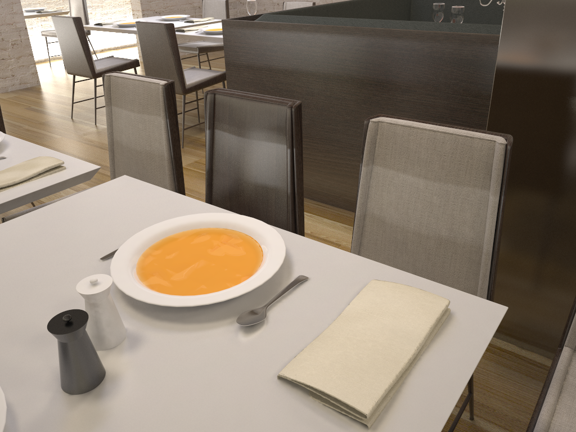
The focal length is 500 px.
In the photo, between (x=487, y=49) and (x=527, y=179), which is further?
(x=487, y=49)

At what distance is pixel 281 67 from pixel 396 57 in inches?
26.9

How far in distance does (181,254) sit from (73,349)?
0.32m

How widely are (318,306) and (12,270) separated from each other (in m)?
0.59

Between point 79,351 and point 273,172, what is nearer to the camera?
point 79,351

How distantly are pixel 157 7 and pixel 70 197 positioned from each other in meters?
6.55

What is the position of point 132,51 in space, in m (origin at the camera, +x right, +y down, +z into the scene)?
(-2.53, -2.34, 8.11)

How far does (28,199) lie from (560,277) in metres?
1.60

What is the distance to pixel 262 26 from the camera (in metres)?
2.69

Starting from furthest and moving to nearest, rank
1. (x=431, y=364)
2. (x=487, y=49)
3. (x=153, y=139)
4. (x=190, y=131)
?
1. (x=190, y=131)
2. (x=487, y=49)
3. (x=153, y=139)
4. (x=431, y=364)

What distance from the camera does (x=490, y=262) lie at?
3.93 ft

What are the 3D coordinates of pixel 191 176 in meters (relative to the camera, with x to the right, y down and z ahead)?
(-0.64, -0.12, 3.31)

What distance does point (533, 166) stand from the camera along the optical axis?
1.53 m

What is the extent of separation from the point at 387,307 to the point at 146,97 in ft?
4.38

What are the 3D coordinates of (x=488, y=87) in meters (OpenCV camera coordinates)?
(0.84, -0.45, 2.10)

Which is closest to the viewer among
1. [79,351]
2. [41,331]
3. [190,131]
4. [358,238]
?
[79,351]

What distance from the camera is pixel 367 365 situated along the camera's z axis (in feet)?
2.22

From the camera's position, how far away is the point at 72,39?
4209 mm

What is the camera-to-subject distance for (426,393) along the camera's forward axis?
66 centimetres

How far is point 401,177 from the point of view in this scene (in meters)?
1.28

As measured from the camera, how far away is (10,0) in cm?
553

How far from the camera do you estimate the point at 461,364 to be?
701 mm

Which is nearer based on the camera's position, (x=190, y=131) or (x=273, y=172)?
(x=273, y=172)
